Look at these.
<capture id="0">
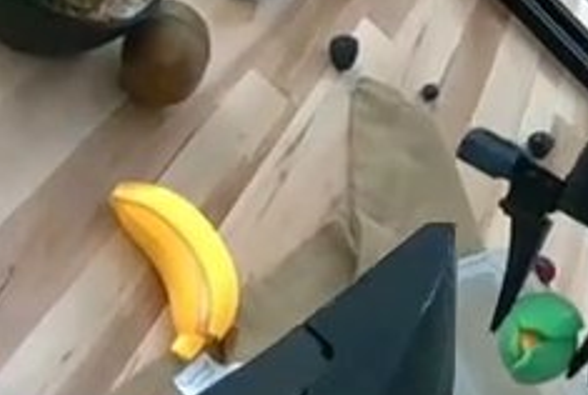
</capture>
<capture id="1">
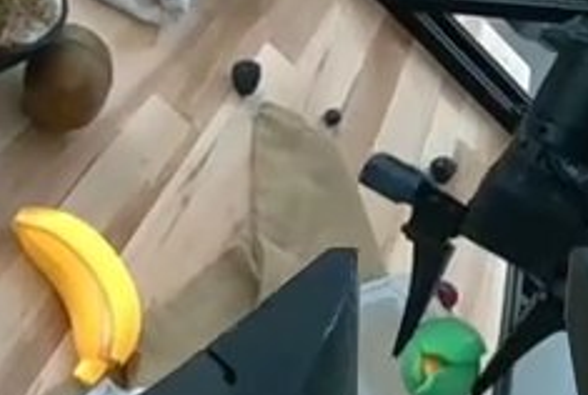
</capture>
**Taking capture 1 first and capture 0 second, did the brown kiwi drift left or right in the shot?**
Right

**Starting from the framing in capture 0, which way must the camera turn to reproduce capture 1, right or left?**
Right

